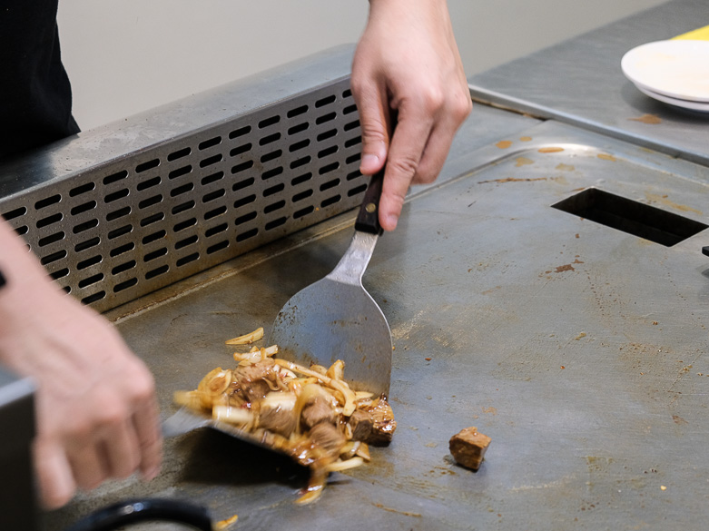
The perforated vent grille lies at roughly 137 cm from the camera.
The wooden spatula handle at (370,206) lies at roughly 126 cm from the camera.
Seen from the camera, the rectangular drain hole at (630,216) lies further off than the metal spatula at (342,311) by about 26 cm.
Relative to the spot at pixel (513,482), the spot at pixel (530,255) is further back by 27 cm.
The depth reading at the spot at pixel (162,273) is 136 cm.
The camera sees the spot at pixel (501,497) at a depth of 112 cm.
